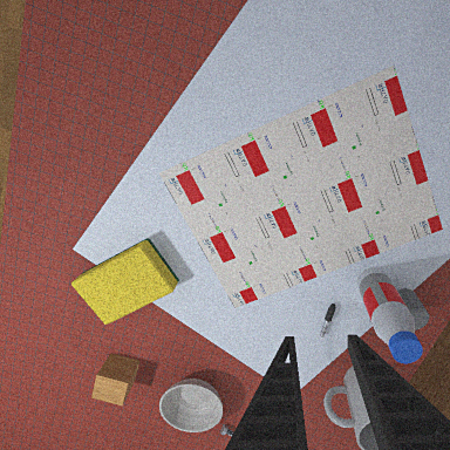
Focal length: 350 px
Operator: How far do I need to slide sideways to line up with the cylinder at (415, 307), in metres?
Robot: Right 0.159m.
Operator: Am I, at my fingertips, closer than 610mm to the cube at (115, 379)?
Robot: Yes.
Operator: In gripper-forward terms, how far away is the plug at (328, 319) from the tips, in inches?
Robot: 11.6in.
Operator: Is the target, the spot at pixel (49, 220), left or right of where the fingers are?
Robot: Left.
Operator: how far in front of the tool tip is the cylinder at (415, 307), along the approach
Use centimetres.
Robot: 25.4cm.
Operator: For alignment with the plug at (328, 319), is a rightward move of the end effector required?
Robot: Yes.
